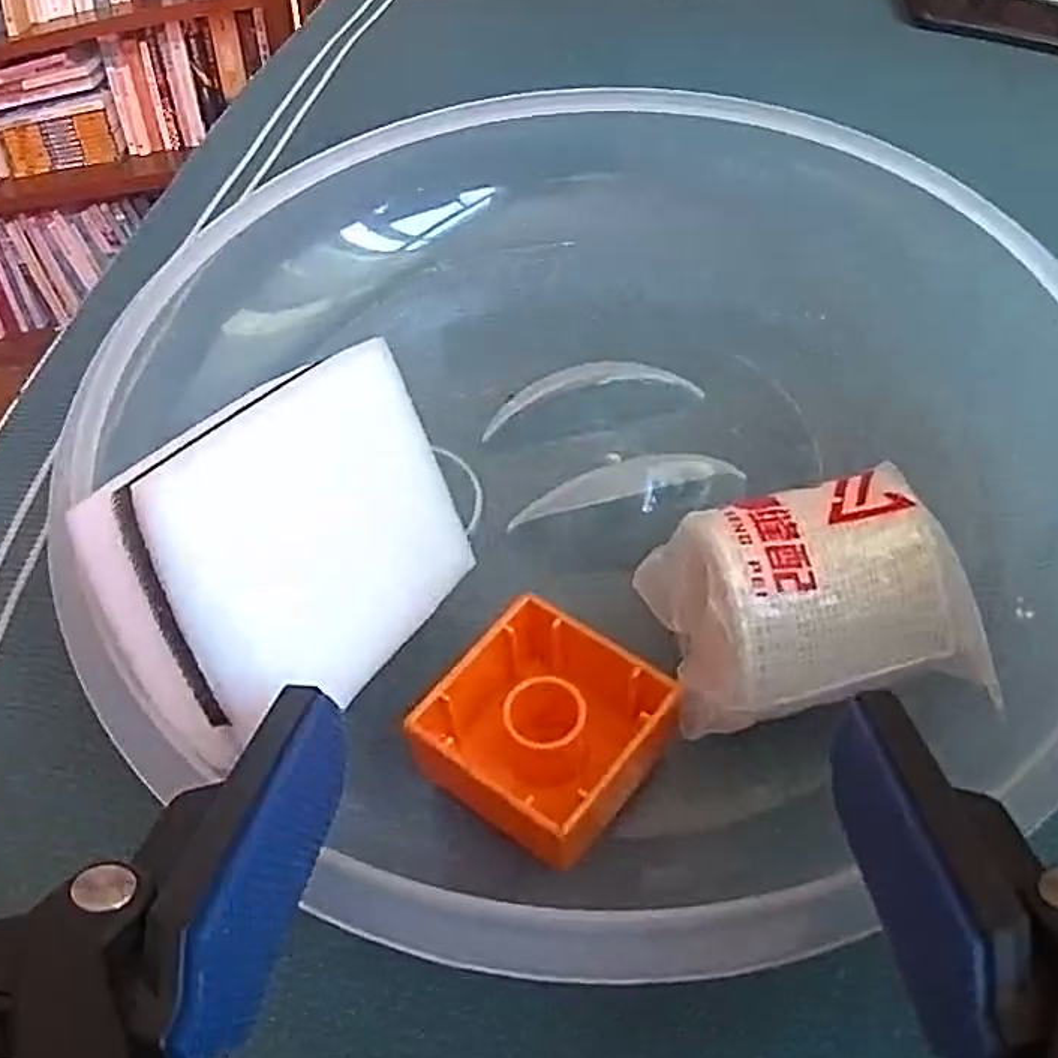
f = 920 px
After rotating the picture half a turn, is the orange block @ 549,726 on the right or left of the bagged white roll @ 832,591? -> Right.
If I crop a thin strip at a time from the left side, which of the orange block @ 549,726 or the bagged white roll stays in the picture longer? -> The bagged white roll.
